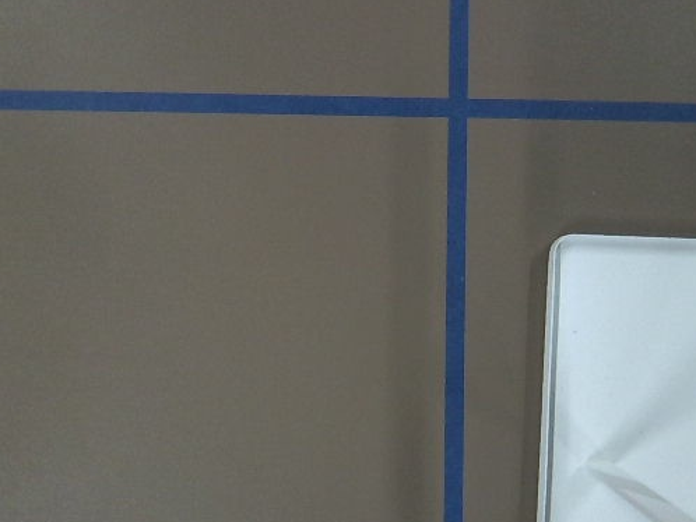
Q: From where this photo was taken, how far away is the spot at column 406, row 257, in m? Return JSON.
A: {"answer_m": 0.34}
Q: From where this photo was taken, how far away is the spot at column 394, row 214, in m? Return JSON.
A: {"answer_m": 0.34}
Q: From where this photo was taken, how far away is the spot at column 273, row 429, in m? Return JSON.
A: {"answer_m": 0.34}
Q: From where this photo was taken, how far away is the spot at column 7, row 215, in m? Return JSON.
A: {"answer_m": 0.33}
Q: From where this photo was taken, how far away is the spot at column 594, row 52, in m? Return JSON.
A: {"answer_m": 0.34}
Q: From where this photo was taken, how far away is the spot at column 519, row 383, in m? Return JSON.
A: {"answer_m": 0.34}
